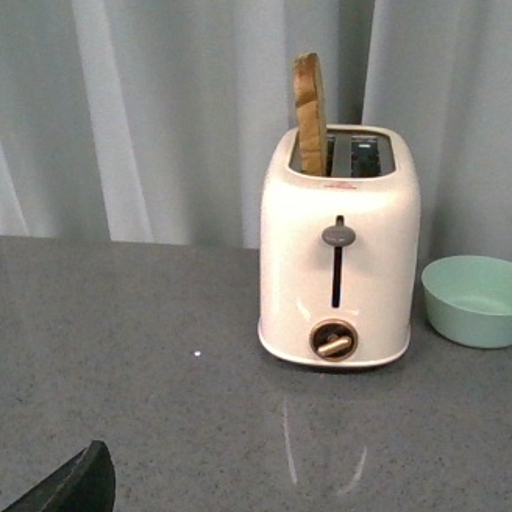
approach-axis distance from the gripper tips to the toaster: 351 mm.
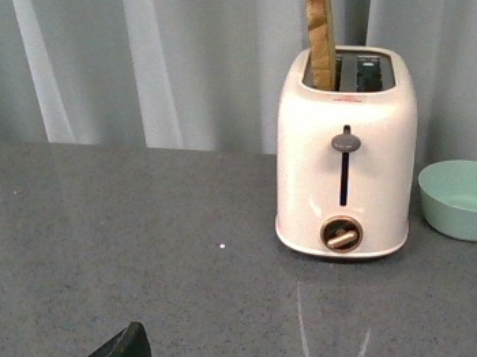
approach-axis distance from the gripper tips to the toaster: 350 mm.
